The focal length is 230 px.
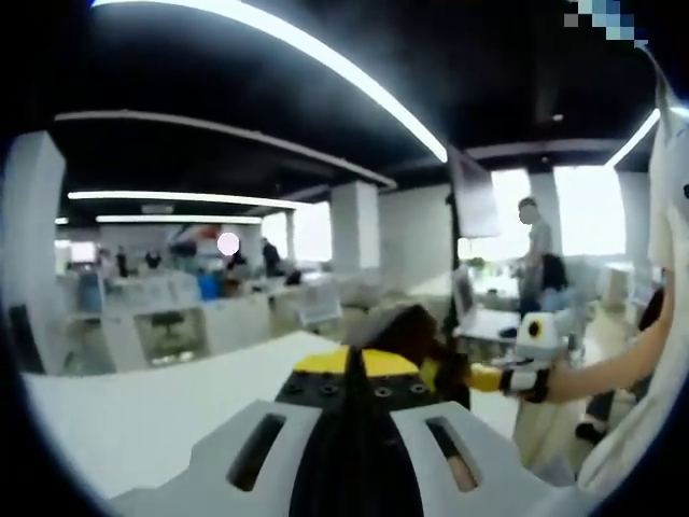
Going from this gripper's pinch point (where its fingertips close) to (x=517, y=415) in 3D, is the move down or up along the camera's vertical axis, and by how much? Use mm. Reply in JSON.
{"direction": "down", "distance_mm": 420}

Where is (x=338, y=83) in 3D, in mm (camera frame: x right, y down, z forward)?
(-160, -1869, 2039)

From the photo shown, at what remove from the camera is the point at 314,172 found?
4.526 m

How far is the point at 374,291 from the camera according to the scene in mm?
3669

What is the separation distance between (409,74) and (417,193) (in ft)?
11.729

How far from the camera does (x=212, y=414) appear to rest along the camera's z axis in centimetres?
47.8

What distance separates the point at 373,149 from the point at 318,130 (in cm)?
111.6

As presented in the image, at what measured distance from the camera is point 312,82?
1973 mm

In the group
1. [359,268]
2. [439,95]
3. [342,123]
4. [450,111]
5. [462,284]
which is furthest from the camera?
[359,268]

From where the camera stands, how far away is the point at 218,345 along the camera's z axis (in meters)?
1.953

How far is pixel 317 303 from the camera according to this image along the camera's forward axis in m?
2.431

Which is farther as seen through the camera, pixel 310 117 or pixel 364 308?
pixel 364 308

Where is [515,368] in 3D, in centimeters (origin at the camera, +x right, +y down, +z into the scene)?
(18.4, 13.3, 18.6)

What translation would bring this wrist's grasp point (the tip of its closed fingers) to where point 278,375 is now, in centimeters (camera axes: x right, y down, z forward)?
(-29.7, 44.4, 66.5)

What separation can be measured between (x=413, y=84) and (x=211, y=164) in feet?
11.117

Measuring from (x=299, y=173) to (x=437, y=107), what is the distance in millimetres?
3073

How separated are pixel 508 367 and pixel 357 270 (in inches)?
167.10

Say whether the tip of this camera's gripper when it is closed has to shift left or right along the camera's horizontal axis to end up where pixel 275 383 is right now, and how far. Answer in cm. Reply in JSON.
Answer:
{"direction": "left", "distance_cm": 29.1}

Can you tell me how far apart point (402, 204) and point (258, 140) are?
3.872m

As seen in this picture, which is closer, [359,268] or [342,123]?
[342,123]

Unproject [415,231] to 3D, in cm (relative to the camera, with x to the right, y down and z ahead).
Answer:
(148.6, -50.2, 534.3)

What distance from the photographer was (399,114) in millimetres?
1965

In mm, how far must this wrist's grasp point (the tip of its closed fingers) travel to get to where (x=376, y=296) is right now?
3598

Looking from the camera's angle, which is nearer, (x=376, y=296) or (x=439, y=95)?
(x=439, y=95)

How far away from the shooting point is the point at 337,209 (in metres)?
4.957

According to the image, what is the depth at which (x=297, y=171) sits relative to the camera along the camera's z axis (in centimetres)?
437.4

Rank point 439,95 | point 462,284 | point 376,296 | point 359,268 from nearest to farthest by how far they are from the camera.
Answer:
point 462,284 → point 439,95 → point 376,296 → point 359,268
